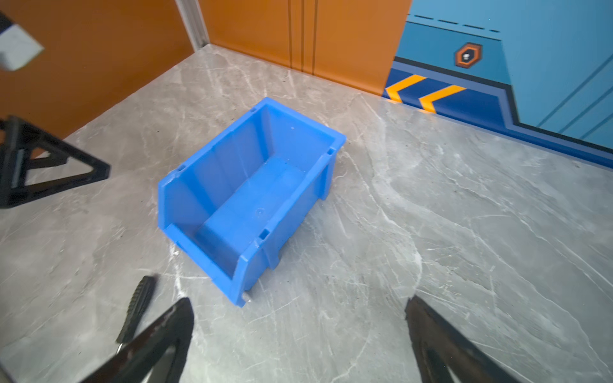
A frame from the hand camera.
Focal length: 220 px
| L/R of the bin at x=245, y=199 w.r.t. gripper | left |
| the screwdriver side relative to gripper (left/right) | left |
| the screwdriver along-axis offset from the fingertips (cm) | 12.3 |
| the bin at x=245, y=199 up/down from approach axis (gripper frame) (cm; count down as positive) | 10.4 |
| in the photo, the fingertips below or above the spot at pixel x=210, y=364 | above |
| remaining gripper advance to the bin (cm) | 26.8 |
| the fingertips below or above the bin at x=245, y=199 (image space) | below |
